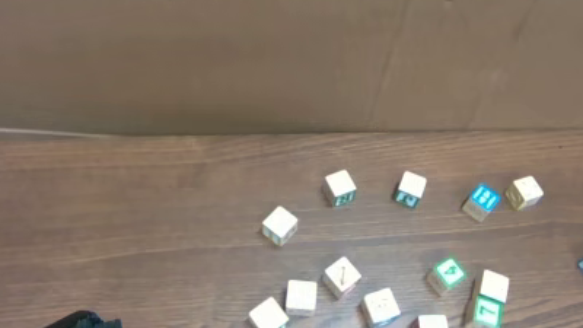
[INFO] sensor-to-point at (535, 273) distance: 561 millimeters
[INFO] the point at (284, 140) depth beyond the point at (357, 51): 105 millimeters
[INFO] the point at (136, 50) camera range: 560 millimeters
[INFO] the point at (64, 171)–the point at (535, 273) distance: 603 millimeters
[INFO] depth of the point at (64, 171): 618 millimeters
